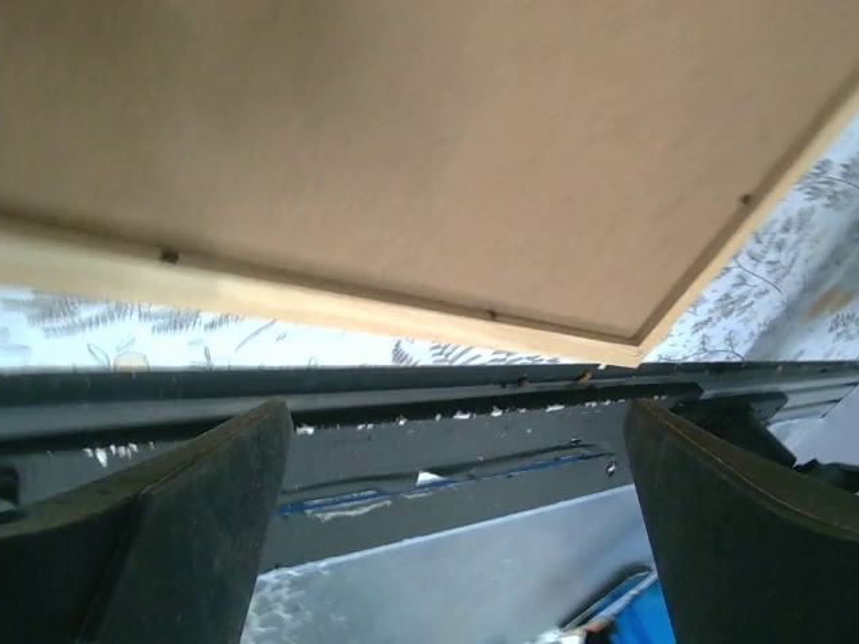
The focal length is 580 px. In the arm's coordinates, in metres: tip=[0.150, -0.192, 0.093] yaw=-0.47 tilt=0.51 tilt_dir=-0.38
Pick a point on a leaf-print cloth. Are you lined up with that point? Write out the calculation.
Leaf-print cloth: pixel (834, 269)
Going straight down, the gripper lands at: (349, 234)
Error right in the image ≈ 0.363 m
Error up in the image ≈ -0.167 m
Image right, in the arm's axes = (cos(yaw), sin(yaw)) = (cos(-0.47), sin(-0.47)) = (0.892, -0.453)
Image up, in the arm's axes = (-sin(yaw), cos(yaw)) = (0.453, 0.892)
Move = error right × image right + error up × image up = 0.363 × (0.892, -0.453) + (-0.167) × (0.453, 0.892) = (0.248, -0.313) m
New position = tip + move = (0.150, -0.192) + (0.248, -0.313) = (0.398, -0.505) m
Length of the move = √(0.248² + (-0.313)²) = 0.399 m
Lined up (within 0.02 m)? 0.399 ≥ 0.02, so no
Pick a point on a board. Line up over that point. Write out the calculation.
Board: pixel (482, 173)
Going straight down, the gripper lands at: (349, 234)
Error right in the image ≈ 0.052 m
Error up in the image ≈ 0.008 m
Image right, in the arm's axes = (cos(yaw), sin(yaw)) = (cos(-0.47), sin(-0.47)) = (0.892, -0.453)
Image up, in the arm's axes = (-sin(yaw), cos(yaw)) = (0.453, 0.892)
Move = error right × image right + error up × image up = 0.052 × (0.892, -0.453) + 0.008 × (0.453, 0.892) = (0.050, -0.016) m
New position = tip + move = (0.150, -0.192) + (0.050, -0.016) = (0.200, -0.208) m
Length of the move = √(0.050² + (-0.016)²) = 0.052 m
Already lined up (within 0.02 m)? 0.052 ≥ 0.02, so no
